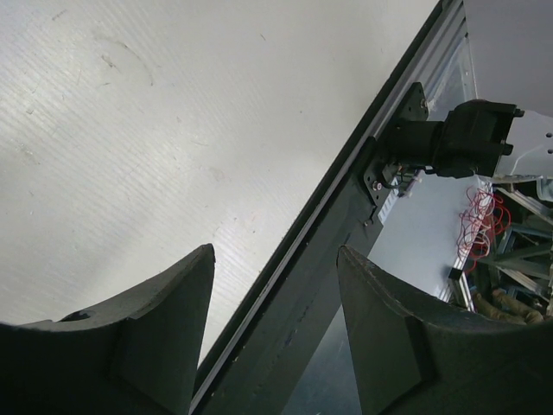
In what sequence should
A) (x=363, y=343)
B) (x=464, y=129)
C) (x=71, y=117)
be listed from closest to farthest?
(x=363, y=343), (x=71, y=117), (x=464, y=129)

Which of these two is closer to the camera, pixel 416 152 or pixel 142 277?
pixel 142 277

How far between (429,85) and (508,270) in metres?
3.86

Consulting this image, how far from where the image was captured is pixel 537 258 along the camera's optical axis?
3.34 metres

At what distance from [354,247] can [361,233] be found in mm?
24

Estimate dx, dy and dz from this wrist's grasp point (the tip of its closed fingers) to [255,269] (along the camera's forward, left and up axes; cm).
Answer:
(20.5, 2.3, -4.2)

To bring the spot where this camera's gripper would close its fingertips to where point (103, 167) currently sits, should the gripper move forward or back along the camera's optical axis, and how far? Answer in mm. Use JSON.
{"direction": "forward", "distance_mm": 84}

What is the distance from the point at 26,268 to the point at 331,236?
0.32m

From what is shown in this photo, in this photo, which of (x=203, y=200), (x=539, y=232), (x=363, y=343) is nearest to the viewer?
(x=363, y=343)

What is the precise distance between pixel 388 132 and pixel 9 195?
431 mm

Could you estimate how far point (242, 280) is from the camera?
0.34 meters

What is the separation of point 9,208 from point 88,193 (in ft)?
0.14

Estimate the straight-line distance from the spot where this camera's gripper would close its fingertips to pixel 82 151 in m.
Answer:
0.16

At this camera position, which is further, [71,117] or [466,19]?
[466,19]

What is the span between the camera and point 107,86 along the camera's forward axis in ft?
0.74

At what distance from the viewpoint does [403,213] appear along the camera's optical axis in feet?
1.87

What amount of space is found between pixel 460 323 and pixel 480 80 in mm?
779

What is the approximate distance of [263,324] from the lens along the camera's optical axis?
1.238ft

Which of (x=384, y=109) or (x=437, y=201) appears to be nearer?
(x=384, y=109)

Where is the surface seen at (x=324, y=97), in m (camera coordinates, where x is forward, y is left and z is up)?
(0.380, -0.051, 0.130)

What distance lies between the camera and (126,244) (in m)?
0.25

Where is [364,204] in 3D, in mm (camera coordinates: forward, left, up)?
(473, -119, 12)

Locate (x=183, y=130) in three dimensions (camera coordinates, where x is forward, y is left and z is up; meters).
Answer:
(0.270, 0.076, 0.066)

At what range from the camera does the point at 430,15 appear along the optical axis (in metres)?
0.53

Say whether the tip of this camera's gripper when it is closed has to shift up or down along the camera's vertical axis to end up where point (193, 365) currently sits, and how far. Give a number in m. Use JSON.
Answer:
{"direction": "down", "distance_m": 0.034}

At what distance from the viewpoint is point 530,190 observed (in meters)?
1.95

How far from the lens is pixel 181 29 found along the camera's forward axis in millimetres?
253
